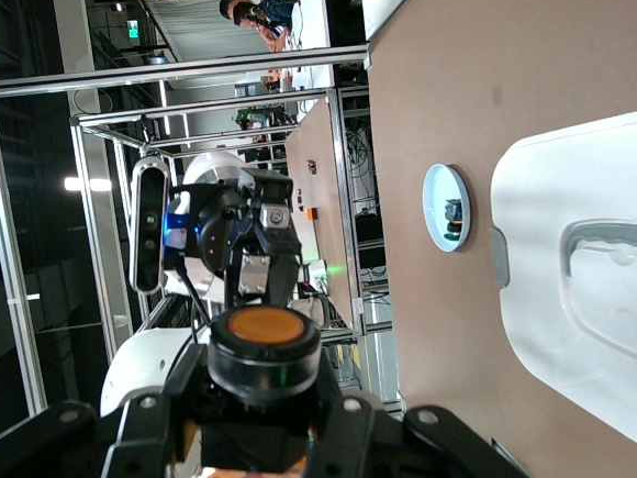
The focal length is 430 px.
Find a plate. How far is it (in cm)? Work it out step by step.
Position in the image: (443, 186)
Edge pixels: (446, 166), (446, 251)
Apparent size = 251 - 166 = 85 px
Physical size ≈ 17.4 cm
Depth = focal length * physical size / apparent size = 430 * 17.4 / 85 = 88.0 cm
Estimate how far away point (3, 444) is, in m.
0.099
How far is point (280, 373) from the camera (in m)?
0.123
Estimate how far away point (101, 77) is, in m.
1.274
